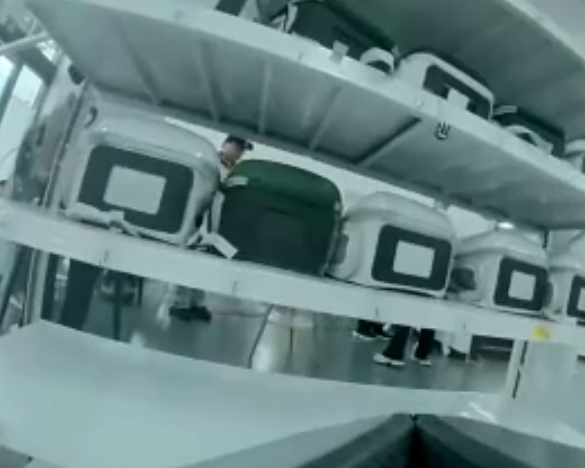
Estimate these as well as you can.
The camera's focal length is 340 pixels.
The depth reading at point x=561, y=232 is 1.236 meters.
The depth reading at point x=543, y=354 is 1.244 meters.
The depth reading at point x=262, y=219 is 0.795 meters.
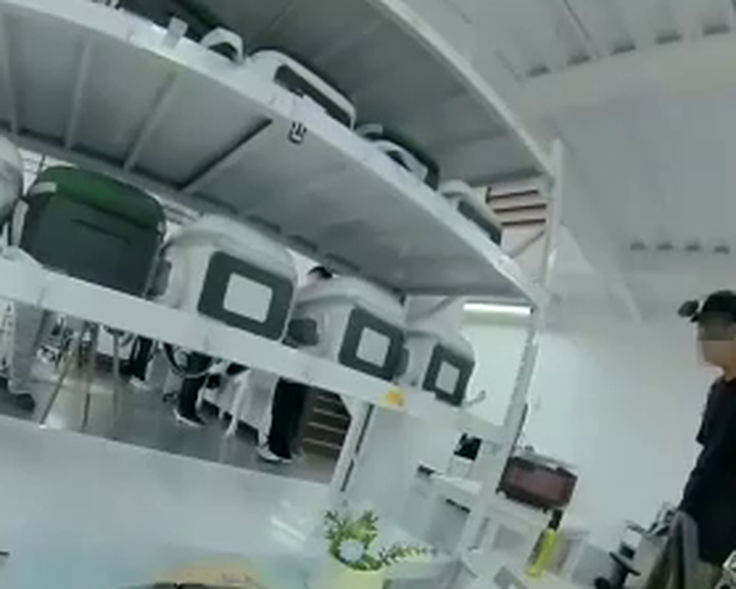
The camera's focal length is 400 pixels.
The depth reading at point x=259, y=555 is 0.615 meters.
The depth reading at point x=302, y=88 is 0.909 meters.
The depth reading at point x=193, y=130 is 0.826 meters.
